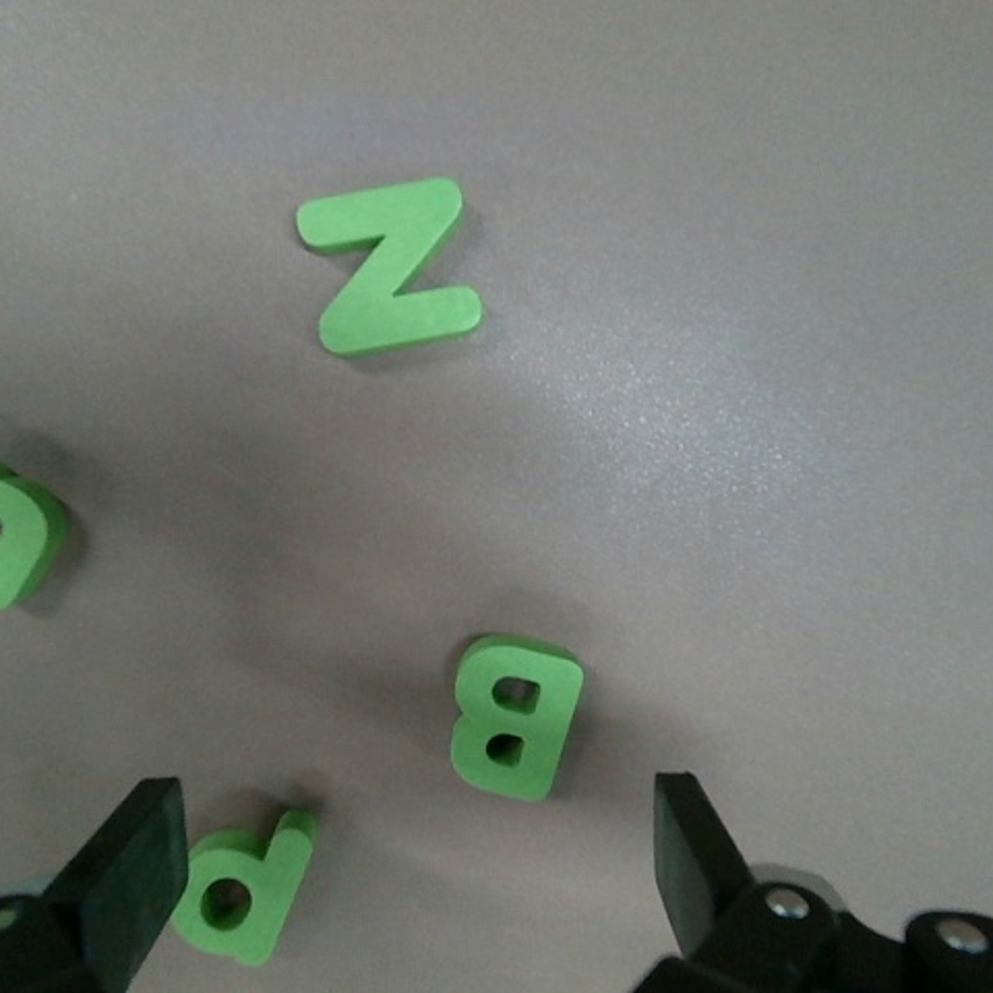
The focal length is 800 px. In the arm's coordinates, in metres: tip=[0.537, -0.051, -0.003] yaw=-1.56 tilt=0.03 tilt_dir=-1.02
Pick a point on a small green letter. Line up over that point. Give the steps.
Small green letter: at (518, 683)
Going straight down, the gripper lands at: (422, 780)
Error right in the picture ≈ 0.020 m
Error up in the picture ≈ 0.021 m
Picture right, in the arm's axes = (cos(yaw), sin(yaw)) = (cos(-1.56), sin(-1.56)) = (0.011, -1.000)
Picture up, in the arm's axes = (-sin(yaw), cos(yaw)) = (1.000, 0.011)
Move = error right * picture right + error up * picture up = 0.020 * (0.011, -1.000) + 0.021 * (1.000, 0.011) = (0.021, -0.020) m
Target = tip + move = (0.537, -0.051) + (0.021, -0.020) = (0.558, -0.071) m
Distance to move = sqrt(0.021^2 + (-0.020)^2) = 0.029 m
Already lined up (within 0.02 m)? 0.029 >= 0.02, so no
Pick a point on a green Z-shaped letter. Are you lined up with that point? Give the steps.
Green Z-shaped letter: at (402, 222)
Going straight down, the gripper lands at: (422, 780)
Error right in the picture ≈ -0.001 m
Error up in the picture ≈ 0.112 m
Picture right, in the arm's axes = (cos(yaw), sin(yaw)) = (cos(-1.56), sin(-1.56)) = (0.011, -1.000)
Picture up, in the arm's axes = (-sin(yaw), cos(yaw)) = (1.000, 0.011)
Move = error right * picture right + error up * picture up = -0.001 * (0.011, -1.000) + 0.112 * (1.000, 0.011) = (0.112, 0.002) m
Target = tip + move = (0.537, -0.051) + (0.112, 0.002) = (0.649, -0.049) m
Distance to move = sqrt(0.112^2 + 0.002^2) = 0.112 m
Lined up (within 0.02 m)? 0.112 >= 0.02, so no
